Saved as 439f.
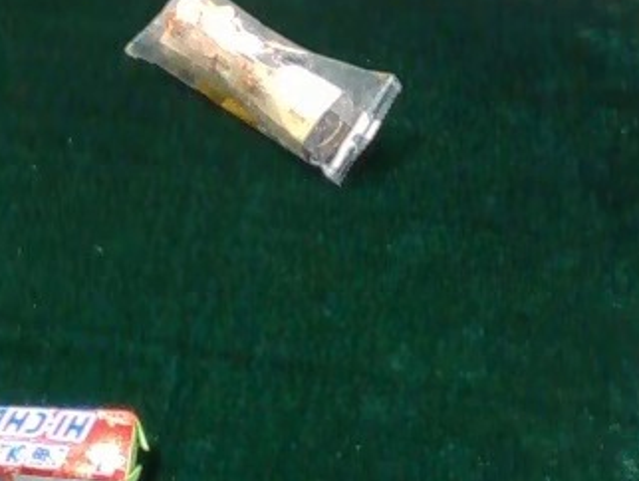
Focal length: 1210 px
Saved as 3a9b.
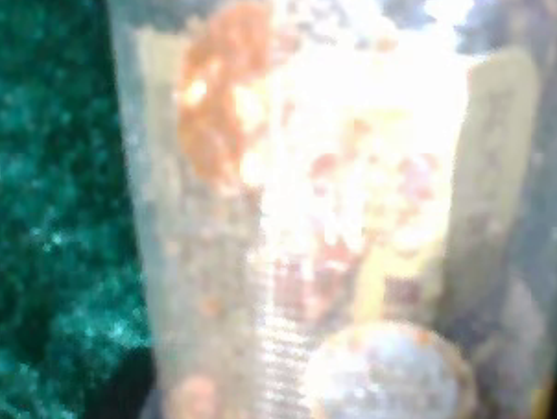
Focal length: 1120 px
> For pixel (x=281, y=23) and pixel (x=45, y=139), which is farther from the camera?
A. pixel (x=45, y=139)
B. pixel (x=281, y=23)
A. pixel (x=45, y=139)
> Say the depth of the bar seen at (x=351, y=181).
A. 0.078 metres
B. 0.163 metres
A. 0.078 metres
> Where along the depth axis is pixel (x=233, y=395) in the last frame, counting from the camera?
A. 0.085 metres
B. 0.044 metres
A. 0.085 metres
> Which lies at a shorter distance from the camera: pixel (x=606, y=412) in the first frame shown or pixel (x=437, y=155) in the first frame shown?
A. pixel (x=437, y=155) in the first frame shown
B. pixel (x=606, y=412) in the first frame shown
B. pixel (x=606, y=412) in the first frame shown
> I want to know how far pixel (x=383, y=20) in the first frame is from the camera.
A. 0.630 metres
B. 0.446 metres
A. 0.630 metres
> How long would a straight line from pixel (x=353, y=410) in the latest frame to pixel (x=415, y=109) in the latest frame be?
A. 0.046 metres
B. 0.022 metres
B. 0.022 metres
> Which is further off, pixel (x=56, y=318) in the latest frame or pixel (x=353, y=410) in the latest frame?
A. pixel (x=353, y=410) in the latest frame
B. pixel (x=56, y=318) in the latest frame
B. pixel (x=56, y=318) in the latest frame
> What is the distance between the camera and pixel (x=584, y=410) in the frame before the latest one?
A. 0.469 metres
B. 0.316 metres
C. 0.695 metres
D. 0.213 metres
A. 0.469 metres
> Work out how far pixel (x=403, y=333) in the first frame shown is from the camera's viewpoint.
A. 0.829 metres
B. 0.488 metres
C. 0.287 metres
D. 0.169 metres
B. 0.488 metres
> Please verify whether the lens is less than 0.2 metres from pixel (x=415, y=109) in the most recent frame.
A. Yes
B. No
A. Yes
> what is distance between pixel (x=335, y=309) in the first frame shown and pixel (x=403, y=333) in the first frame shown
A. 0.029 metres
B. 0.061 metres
A. 0.029 metres
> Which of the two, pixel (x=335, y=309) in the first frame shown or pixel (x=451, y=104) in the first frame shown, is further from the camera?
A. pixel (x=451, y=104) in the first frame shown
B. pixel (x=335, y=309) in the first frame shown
A. pixel (x=451, y=104) in the first frame shown
